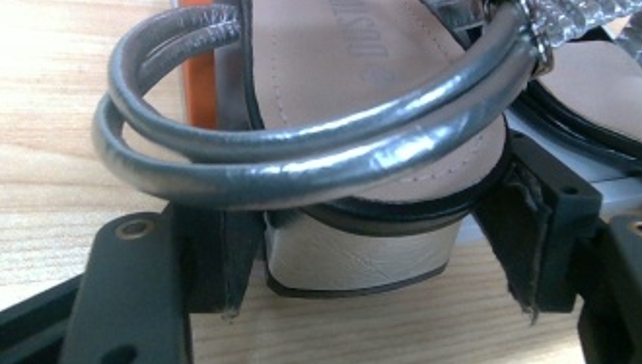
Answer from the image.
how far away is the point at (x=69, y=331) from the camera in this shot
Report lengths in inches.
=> 2.1 in
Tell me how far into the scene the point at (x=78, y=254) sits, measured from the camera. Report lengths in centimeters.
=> 11.6 cm
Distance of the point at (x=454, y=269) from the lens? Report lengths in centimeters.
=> 14.1 cm
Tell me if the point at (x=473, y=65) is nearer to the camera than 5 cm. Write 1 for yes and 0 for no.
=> 0
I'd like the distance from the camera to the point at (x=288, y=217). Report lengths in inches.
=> 3.2 in
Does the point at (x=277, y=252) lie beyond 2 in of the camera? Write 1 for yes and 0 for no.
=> 1
